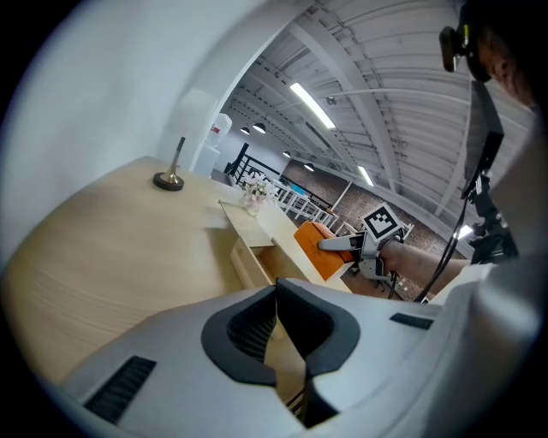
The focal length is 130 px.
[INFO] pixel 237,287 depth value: 265 mm
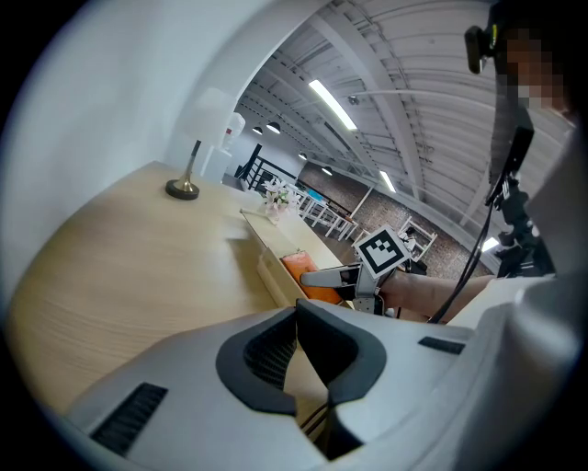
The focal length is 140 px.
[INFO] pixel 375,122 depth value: 2214 mm
